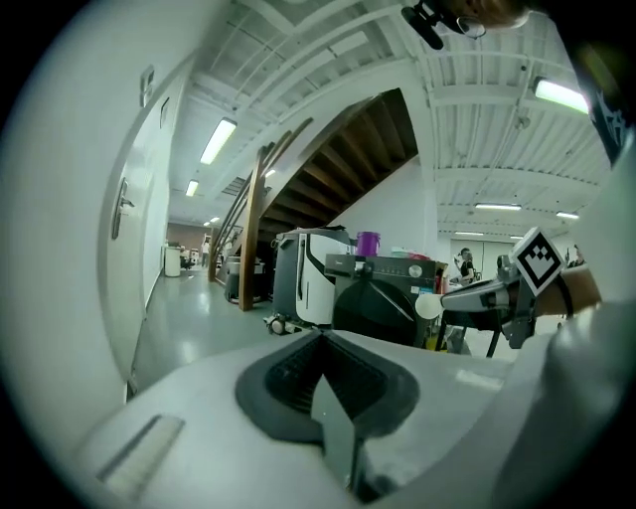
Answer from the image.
Checking pixel column 364, row 281 against pixel column 435, row 198, the farther from the camera turns out to be pixel column 435, row 198.
Pixel column 321, row 239 is at a depth of 1.3 metres.
Depth comparison of pixel column 247, row 325 and pixel column 208, row 196: the farther is pixel column 208, row 196.
The z-distance from the camera to pixel column 222, row 217 is 4.0 metres.
The segment joining pixel column 364, row 281 and pixel column 443, row 247 has a length of 4.9 metres.
Pixel column 443, row 247 is at a depth of 4.0 metres.
